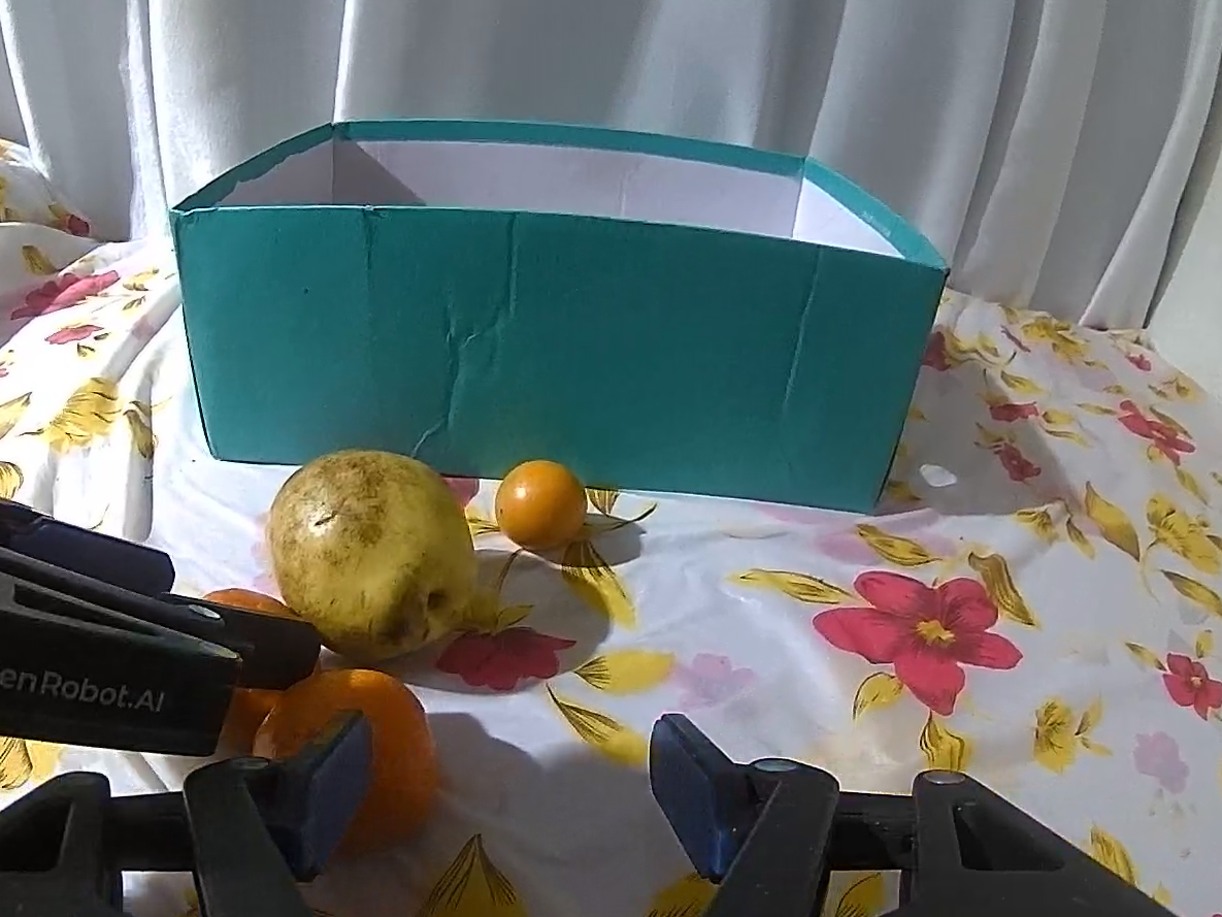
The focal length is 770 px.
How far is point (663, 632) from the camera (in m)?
0.238
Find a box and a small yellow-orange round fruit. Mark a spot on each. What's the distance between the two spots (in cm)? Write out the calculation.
Box: pixel (652, 313), depth ~ 24.7 cm
Small yellow-orange round fruit: pixel (537, 498), depth ~ 25.2 cm
Gap in the image plane ~ 7.3 cm
Depth gap = 25.2 - 24.7 = 0.5 cm
Straight-line distance = sqrt(gap in the image plane**2 + depth gap**2) = sqrt(7.3**2 + 0.5**2) = 7.3 cm
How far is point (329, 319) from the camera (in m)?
0.259
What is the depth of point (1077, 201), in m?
0.464
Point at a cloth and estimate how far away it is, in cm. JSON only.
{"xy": [1076, 600], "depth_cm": 25.5}
